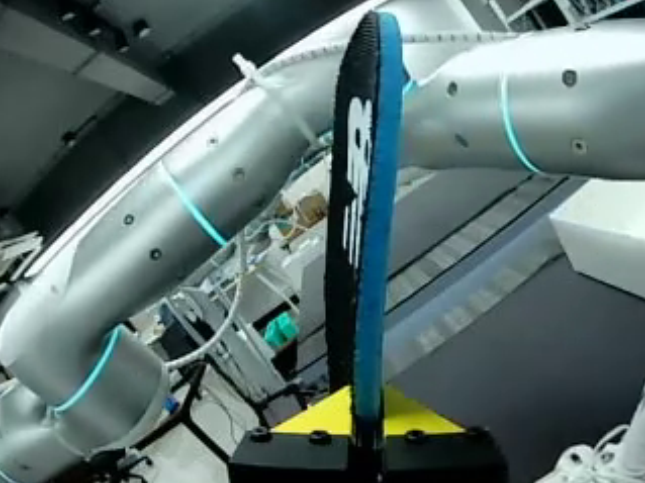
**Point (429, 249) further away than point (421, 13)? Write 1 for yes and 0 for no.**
0

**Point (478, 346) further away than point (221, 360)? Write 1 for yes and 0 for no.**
0

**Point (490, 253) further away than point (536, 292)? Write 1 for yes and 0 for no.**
1

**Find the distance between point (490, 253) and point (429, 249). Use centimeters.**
approx. 38 centimetres

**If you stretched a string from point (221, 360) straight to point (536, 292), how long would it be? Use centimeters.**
approx. 167 centimetres

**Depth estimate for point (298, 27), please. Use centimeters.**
approx. 447 centimetres

